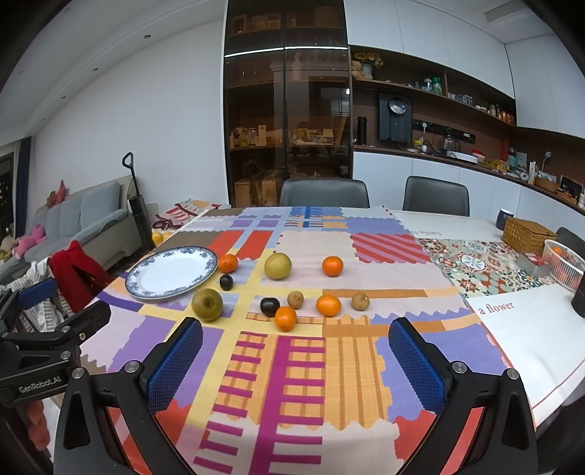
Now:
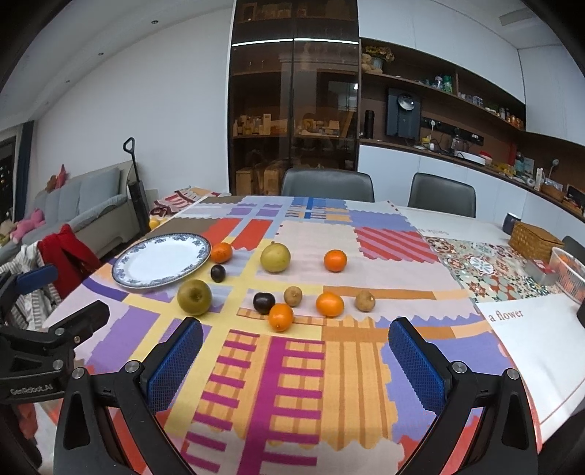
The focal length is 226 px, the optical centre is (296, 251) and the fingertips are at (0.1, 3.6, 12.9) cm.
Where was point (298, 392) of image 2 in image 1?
[303, 381]
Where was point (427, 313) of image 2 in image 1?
[418, 309]
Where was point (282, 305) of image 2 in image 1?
[286, 308]
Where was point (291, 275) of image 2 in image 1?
[293, 281]
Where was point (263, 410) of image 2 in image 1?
[274, 398]
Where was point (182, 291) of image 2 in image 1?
[195, 299]
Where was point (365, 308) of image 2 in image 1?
[360, 307]
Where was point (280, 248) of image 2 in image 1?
[282, 257]
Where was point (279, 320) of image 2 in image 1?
[284, 321]
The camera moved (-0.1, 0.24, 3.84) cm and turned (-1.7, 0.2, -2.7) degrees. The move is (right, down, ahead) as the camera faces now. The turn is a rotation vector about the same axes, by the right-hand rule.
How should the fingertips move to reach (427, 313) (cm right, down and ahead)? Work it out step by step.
Same point in image 1: (418, 309)
Lens distortion: too large to triangulate
Depth by eye ≈ 28.7 cm
Right of the camera ≈ 19.6 cm
Down from the camera ≈ 9.2 cm
From the fingertips = (right, down, depth) - fingertips = (19.6, 9.2, 28.7) - (0.1, 3.6, 12.9) = (19.5, 5.6, 15.8) cm
If I closed now, would that point be between the fingertips? no
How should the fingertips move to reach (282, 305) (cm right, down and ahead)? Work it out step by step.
Same point in image 1: (286, 308)
Lens distortion: small
Without the rotation = (286, 308) rotated by (1.7, -0.2, 2.7) degrees = (283, 300)
Parallax in y = 300 - 305 = -5 px, too small to triangulate
Depth by eye ≈ 26.9 cm
Right of the camera = (x - centre x) · depth / focal length = (282 - 296) · 26.9 / 226 = -1.7 cm
Down from the camera = (y - centre y) · depth / focal length = (305 - 251) · 26.9 / 226 = 6.4 cm
From the fingertips = (right, down, depth) - fingertips = (-1.7, 6.4, 26.9) - (0.1, 3.6, 12.9) = (-1.8, 2.8, 14.0) cm
If I closed now, would that point be between the fingertips? no
